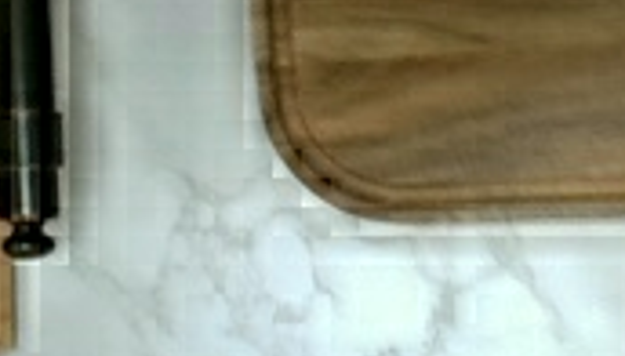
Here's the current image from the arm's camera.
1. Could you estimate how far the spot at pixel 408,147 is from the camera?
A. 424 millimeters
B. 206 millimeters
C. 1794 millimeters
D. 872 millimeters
A.
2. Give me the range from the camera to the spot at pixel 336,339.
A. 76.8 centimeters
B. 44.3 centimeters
B.
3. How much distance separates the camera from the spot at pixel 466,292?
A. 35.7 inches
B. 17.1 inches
B.
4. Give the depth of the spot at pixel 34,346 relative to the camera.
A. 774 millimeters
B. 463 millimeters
B.
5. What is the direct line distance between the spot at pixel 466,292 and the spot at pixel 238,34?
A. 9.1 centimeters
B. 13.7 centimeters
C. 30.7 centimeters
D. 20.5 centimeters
B.
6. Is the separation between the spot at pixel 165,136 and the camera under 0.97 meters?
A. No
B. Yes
B.
